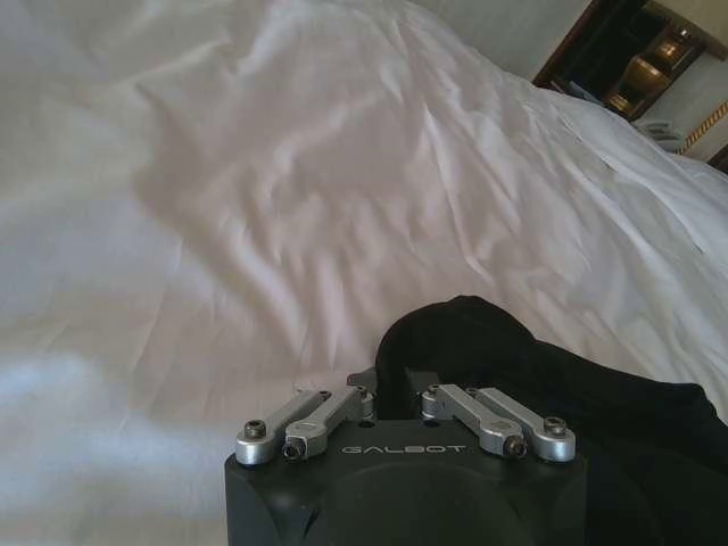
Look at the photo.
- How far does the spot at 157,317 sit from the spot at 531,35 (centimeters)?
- approximately 367.6 cm
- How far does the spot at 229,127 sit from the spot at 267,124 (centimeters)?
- approximately 3.9 cm
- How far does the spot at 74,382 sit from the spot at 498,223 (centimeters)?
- approximately 38.1 cm
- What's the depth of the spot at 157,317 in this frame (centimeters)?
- approximately 18.6 cm
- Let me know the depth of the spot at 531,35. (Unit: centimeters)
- approximately 316.5 cm
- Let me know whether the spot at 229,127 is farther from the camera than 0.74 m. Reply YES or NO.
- NO
